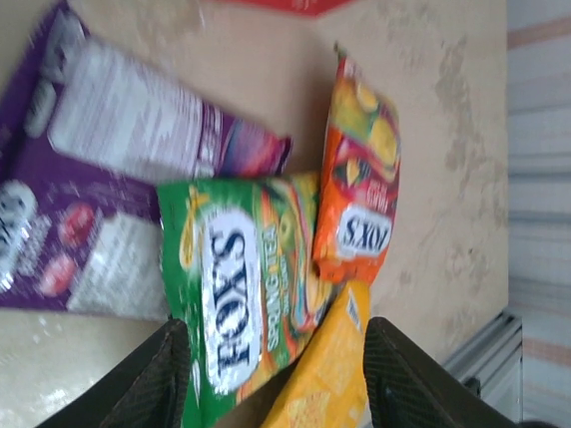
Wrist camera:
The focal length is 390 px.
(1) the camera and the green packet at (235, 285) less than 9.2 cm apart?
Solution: no
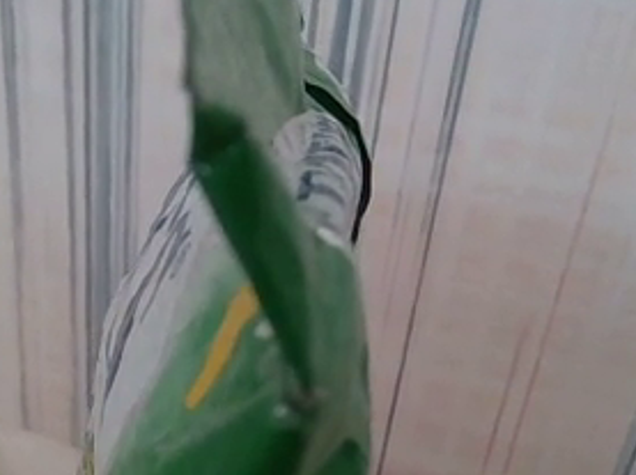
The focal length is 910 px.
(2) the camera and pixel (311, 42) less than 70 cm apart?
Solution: yes
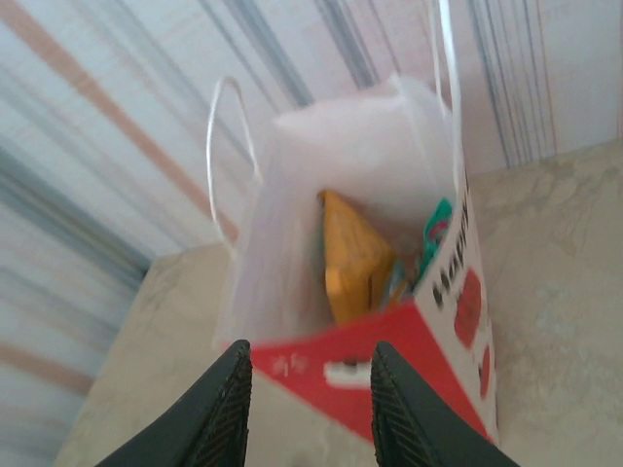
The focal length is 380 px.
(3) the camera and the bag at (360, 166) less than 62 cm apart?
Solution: yes
